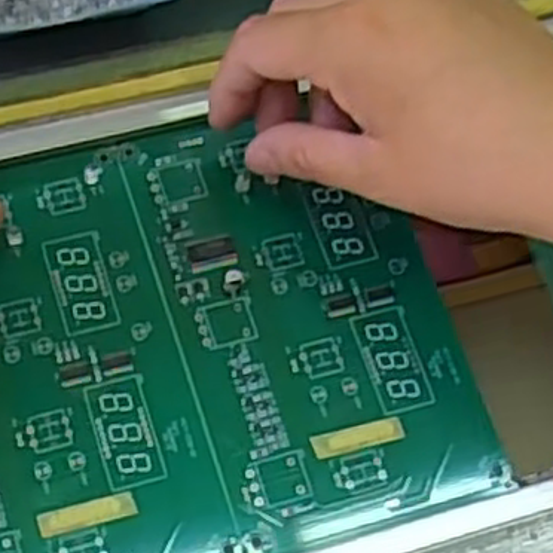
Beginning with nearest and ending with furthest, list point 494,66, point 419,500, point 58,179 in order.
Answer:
point 494,66, point 419,500, point 58,179

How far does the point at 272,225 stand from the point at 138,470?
0.112 metres

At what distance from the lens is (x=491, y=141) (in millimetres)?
313

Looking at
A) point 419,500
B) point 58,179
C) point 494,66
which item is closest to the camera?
point 494,66

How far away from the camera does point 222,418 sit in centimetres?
35.1

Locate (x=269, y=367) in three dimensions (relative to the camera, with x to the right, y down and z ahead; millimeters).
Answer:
(-2, 34, 362)

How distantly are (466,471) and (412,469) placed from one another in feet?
0.065

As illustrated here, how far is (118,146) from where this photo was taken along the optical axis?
0.397m

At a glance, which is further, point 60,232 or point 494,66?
point 60,232

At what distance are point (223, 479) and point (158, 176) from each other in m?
0.125

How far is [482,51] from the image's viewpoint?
0.311 meters

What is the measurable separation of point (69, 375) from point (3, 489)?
4.7cm

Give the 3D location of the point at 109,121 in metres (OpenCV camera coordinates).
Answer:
(-0.066, -0.061, 0.393)

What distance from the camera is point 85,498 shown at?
33.0cm

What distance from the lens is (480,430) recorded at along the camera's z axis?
0.367 m

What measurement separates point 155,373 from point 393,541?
0.102m

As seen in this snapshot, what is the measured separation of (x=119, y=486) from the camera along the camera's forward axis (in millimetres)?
334

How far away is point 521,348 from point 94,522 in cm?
24.2

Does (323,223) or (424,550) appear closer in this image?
(424,550)

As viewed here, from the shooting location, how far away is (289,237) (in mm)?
389

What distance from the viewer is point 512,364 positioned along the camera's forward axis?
48.8 cm

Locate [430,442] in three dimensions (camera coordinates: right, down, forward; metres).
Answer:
(0.056, 0.060, 0.361)
